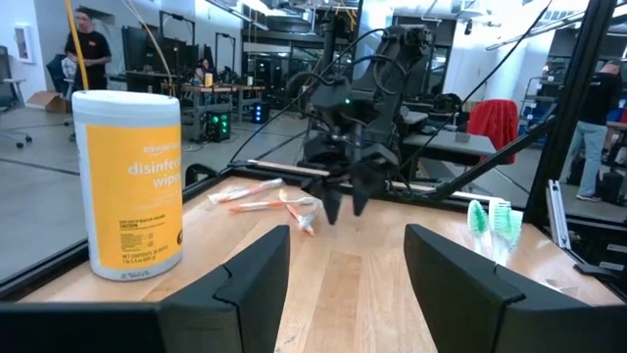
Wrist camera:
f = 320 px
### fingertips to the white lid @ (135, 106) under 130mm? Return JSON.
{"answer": false}

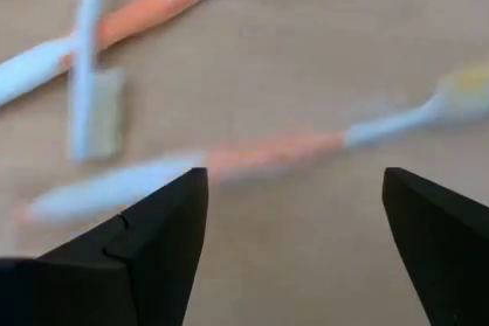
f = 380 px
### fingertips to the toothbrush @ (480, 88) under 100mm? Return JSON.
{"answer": true}

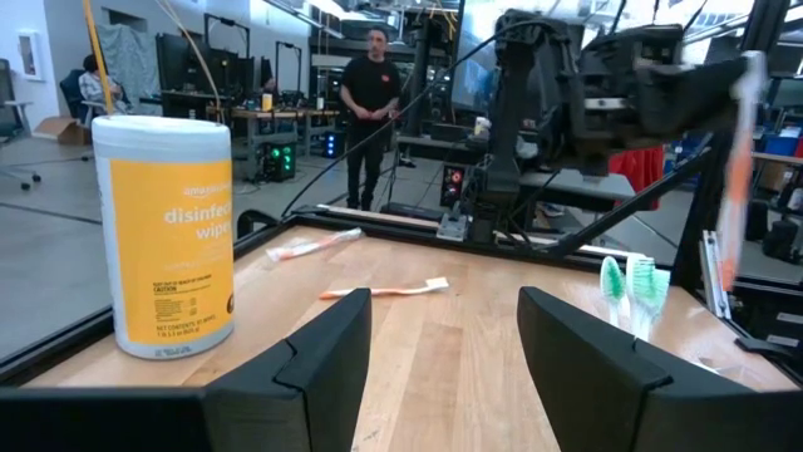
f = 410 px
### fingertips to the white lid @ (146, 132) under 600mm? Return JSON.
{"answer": true}

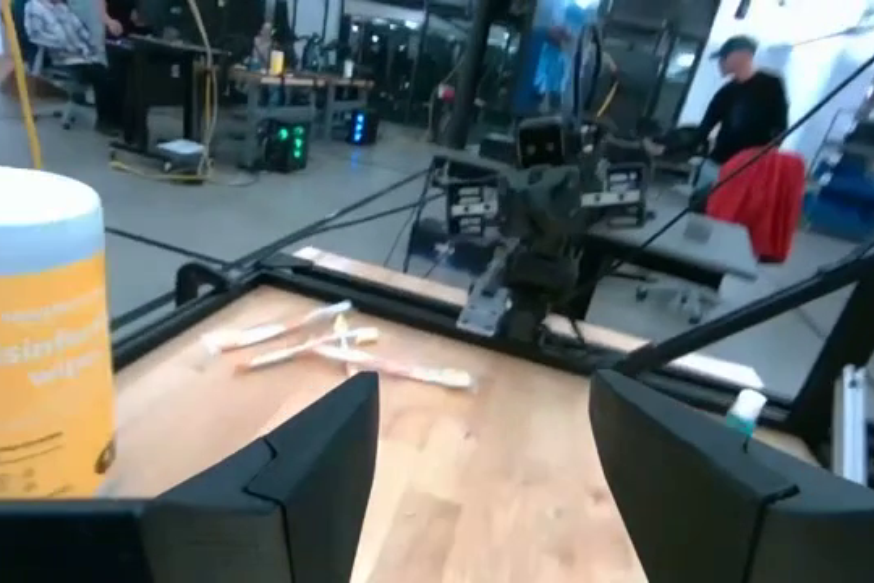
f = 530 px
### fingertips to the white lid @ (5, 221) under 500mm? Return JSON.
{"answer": true}

